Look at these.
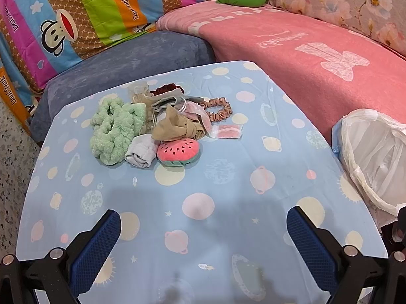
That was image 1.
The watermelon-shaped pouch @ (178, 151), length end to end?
Roughly 7.5 centimeters
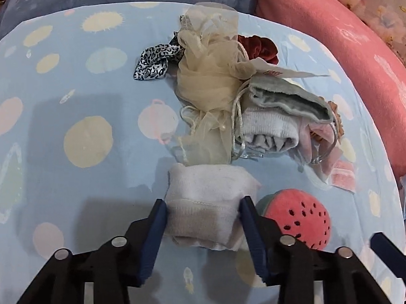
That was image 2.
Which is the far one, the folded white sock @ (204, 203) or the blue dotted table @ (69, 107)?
The blue dotted table
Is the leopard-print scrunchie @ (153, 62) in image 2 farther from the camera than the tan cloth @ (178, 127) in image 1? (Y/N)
N
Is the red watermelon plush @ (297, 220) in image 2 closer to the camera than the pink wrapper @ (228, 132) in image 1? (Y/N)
Y
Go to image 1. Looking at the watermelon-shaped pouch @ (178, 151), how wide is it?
Roughly 4.5 centimeters
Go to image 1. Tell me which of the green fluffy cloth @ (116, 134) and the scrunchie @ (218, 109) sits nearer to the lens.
The green fluffy cloth
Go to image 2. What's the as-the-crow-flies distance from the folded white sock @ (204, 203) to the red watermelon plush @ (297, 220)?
Roughly 6.8 centimeters
